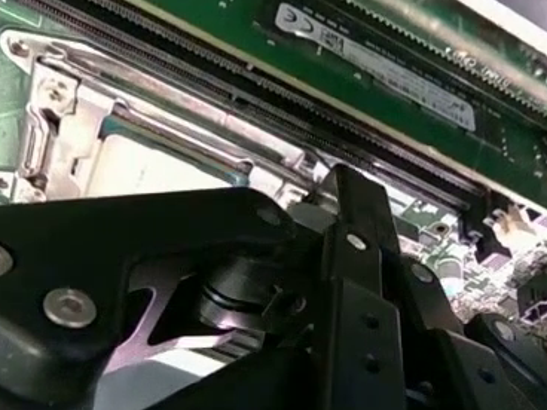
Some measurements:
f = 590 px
please estimate depth for the socket located at (115,137)
(A) 163 mm
(B) 299 mm
A
Which sits further from the lens, the surface at (72,196) or the surface at (79,332)?
(A) the surface at (79,332)
(B) the surface at (72,196)
B
How far does the surface at (179,403) lie from the point of view of this shot?
(A) 72 mm
(B) 102 mm
(C) 144 mm
A
How far back is the surface at (534,113) relative to the surface at (204,196), as seen by the camera?
(A) 28 mm
(B) 51 mm
(C) 16 mm
A
Report the point-to-point distance between the surface at (204,196) and the socket located at (115,137).
(A) 92 mm
(B) 61 mm
B
Along the viewing direction, how far away is the surface at (277,355)?
(A) 56 mm
(B) 36 mm
(C) 87 mm
(D) 23 mm
C
Please report the distance between the lens and the surface at (141,309).
(A) 68 mm
(B) 46 mm
(C) 147 mm
(D) 100 mm
D
